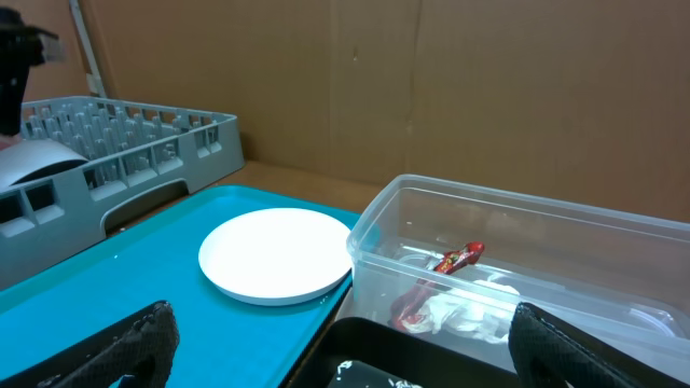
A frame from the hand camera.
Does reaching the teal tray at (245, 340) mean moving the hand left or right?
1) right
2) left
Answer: 2)
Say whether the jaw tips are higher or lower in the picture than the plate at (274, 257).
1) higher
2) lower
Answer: 2)
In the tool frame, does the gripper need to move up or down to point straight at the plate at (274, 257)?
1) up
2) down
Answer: 2)
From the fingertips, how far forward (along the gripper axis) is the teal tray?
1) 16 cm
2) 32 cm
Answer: 1)
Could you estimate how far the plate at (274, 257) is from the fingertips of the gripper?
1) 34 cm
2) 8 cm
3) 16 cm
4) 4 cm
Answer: 1)
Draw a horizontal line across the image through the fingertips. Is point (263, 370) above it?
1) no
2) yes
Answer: 1)
